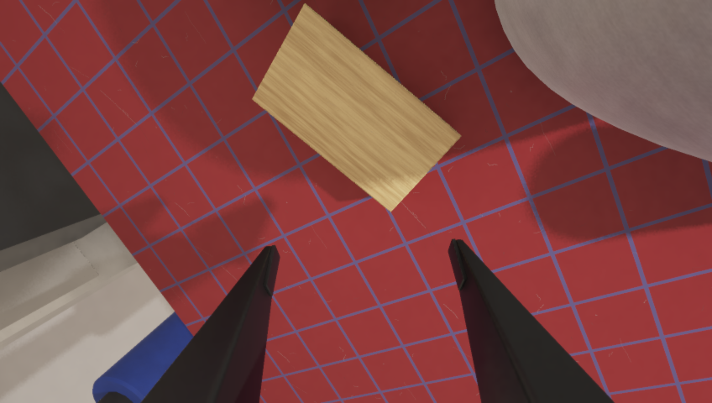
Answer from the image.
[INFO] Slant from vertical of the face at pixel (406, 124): 90 degrees
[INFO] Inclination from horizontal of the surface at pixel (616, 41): 88 degrees
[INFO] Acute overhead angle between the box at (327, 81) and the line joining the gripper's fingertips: 40 degrees
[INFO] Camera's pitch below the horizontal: 67 degrees
